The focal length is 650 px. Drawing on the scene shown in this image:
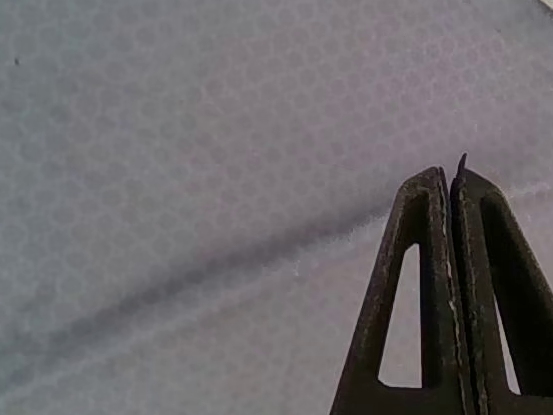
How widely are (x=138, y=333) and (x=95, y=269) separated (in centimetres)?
2.7

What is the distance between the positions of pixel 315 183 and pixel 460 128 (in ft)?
0.230

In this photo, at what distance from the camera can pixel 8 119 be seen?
0.211 metres

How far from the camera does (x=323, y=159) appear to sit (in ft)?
0.820

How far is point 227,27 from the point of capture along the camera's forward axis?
0.748 feet

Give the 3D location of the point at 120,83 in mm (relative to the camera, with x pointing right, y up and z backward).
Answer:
(-48, 39, -220)

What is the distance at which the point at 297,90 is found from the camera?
24.1cm

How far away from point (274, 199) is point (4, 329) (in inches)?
3.82

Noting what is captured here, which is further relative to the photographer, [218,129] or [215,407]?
[215,407]

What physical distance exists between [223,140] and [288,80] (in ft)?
0.105

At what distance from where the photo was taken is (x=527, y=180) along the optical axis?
287mm

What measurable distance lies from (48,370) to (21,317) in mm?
20

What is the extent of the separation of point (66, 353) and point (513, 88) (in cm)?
20.5

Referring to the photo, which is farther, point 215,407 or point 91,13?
point 215,407

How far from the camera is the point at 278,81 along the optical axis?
0.781 feet

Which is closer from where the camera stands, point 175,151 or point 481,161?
point 175,151

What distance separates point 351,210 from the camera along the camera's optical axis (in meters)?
0.258

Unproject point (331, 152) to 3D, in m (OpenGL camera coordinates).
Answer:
(0.022, 0.021, -0.251)

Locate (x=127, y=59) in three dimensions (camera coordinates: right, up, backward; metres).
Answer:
(-0.046, 0.047, -0.219)

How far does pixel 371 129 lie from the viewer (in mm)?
255

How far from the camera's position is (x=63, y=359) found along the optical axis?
0.753ft
